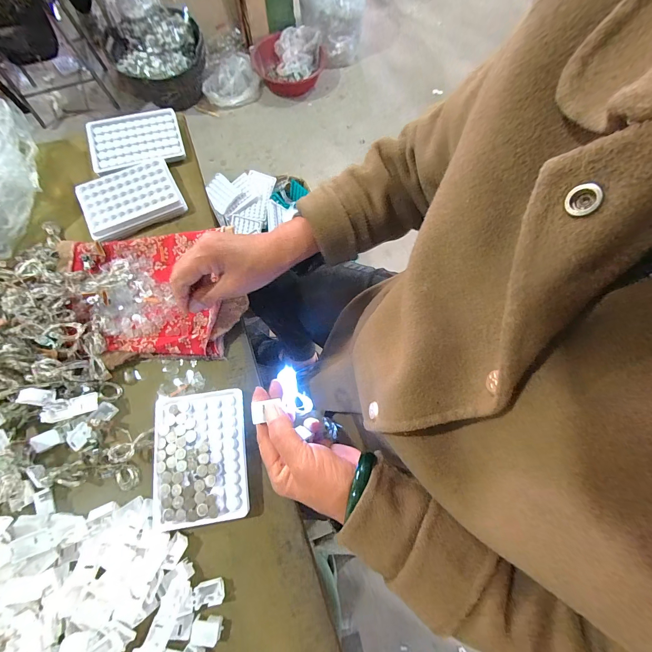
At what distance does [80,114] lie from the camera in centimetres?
143.4

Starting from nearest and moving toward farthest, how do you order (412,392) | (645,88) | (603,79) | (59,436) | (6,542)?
1. (645,88)
2. (603,79)
3. (412,392)
4. (6,542)
5. (59,436)

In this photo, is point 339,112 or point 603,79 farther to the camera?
point 339,112

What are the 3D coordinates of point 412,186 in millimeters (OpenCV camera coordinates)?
(92, -149, 315)

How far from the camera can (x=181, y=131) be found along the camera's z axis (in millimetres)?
466

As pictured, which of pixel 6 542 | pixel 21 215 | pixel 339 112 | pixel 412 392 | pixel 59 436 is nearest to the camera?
pixel 412 392

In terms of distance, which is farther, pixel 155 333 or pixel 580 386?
pixel 155 333

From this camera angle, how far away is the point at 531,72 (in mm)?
150

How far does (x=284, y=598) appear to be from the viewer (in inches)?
11.56

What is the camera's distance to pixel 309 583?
299mm

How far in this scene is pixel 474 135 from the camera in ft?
0.57

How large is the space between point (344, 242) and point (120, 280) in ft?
0.93

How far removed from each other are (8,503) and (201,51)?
1827mm

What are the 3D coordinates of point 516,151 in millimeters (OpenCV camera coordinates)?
(103, -95, 161)

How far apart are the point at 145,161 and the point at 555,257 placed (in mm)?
517

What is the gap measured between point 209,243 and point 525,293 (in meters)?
0.27

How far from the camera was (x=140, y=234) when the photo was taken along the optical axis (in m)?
0.42

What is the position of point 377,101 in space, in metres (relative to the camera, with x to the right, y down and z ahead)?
(0.256, -1.117, 1.476)

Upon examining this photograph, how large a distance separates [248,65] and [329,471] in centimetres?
187.1

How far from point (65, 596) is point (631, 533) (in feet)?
1.39

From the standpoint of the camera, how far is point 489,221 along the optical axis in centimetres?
17.7

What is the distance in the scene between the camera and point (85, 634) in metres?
0.26

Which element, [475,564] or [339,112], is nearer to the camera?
[475,564]
